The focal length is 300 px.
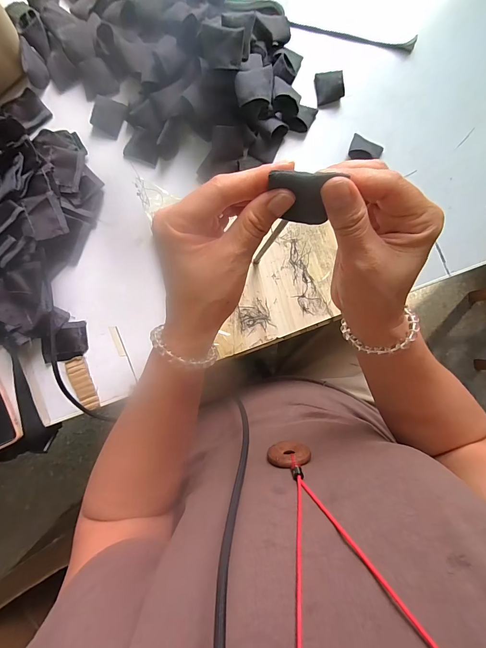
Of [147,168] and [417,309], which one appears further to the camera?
[417,309]

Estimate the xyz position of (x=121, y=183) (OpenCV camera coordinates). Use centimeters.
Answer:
(-15.8, -18.4, 39.5)

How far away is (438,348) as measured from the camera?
115.1 centimetres

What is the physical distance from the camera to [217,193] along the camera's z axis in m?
0.181

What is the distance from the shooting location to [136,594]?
0.197m

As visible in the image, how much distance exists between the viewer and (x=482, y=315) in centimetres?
115.8

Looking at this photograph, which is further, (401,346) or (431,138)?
(431,138)

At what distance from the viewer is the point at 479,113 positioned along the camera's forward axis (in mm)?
438

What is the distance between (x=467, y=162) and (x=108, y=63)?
506mm

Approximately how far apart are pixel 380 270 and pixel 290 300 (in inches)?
7.74

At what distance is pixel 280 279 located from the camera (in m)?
0.386

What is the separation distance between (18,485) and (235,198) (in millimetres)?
1409

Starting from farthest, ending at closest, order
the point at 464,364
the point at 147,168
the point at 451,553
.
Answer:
1. the point at 464,364
2. the point at 147,168
3. the point at 451,553

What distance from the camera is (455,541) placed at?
0.588 feet

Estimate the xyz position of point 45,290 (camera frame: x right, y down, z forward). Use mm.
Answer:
(-226, -38, 348)

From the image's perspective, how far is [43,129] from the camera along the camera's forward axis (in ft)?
1.272

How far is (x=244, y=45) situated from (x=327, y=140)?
15.5 cm

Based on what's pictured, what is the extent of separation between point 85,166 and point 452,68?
21.28 inches

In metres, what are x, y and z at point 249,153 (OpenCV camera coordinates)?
(0.008, -0.227, 0.405)

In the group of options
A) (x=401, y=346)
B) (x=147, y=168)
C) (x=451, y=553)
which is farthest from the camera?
(x=147, y=168)

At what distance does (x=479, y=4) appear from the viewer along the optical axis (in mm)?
472

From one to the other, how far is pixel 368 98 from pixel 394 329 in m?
0.384
